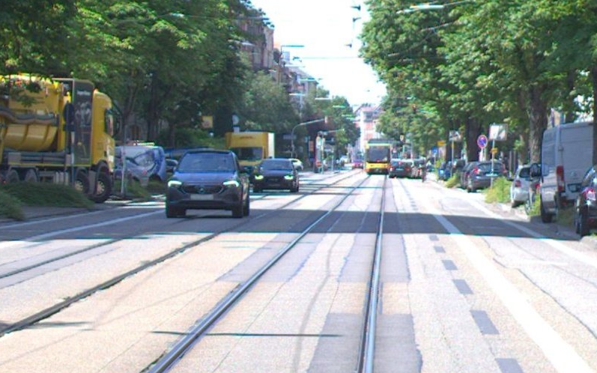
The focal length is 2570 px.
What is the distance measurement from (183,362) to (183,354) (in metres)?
0.44

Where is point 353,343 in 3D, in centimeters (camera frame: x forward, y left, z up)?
(2079, -44, -126)

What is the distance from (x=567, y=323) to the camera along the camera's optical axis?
2356 centimetres

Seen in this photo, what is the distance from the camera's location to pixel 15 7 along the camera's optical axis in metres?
68.8

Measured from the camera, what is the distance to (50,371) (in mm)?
17881

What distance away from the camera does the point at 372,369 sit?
18.3 m

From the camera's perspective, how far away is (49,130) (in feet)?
251

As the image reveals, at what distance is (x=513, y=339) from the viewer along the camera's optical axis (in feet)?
70.2

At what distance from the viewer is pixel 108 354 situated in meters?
19.2

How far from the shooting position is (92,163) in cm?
7907

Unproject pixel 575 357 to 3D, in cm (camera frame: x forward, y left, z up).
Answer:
(1970, -213, -131)

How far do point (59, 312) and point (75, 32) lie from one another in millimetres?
50945

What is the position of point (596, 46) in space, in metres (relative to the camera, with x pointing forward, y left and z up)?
(57.23, -6.66, 3.12)

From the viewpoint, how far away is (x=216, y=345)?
20482 millimetres
